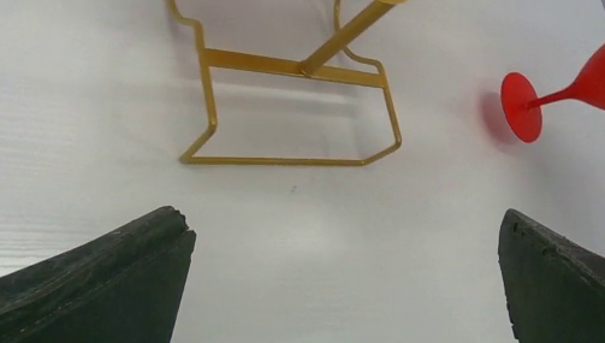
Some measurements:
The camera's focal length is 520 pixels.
Is the camera closer to the spot at (265,259) than to the spot at (470,64)?
Answer:
yes
Tell me which of the spot at (279,224) and the spot at (475,329) sits nearer to the lens.
Answer:
spot at (279,224)
Check if the spot at (550,197) is closer to camera than the spot at (112,36).
Answer:
no
What is the distance between the spot at (550,197) and the spot at (475,329), measured point to point in millimetres?
Answer:
205
